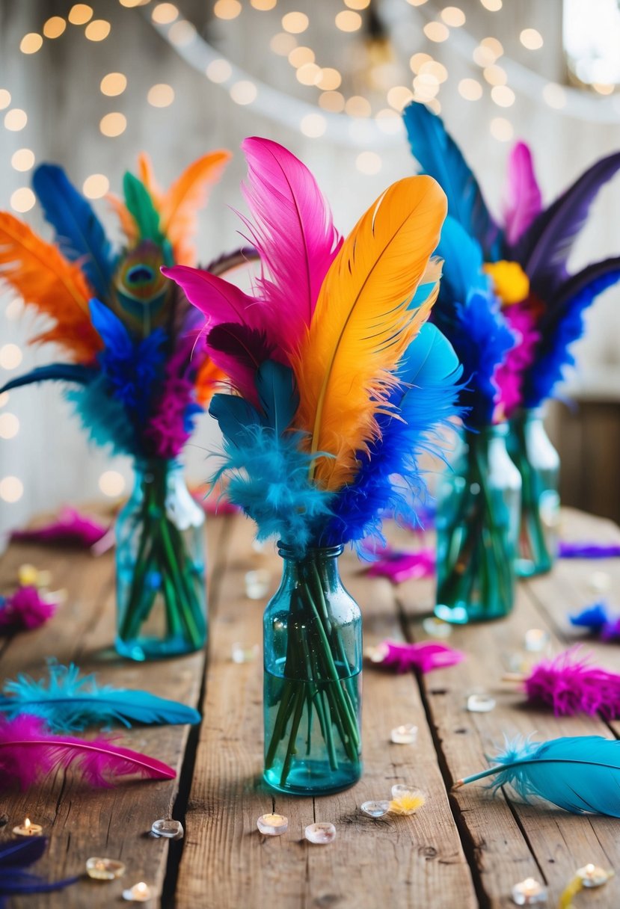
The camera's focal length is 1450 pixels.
Prompt: Estimate the physical length of the feather bouquet at (324, 424) from the picture.
Response: approximately 0.386 m

Prompt: How far away does the royal blue feather at (401, 442) sit from the point where this was shot?
Response: approximately 0.915 m

Prompt: Can I get the width of the magenta feather at (288, 232)?
Response: approximately 0.051 m

Prompt: How much is the width of the teal glass bottle vase at (312, 678)?
Response: approximately 0.062 m

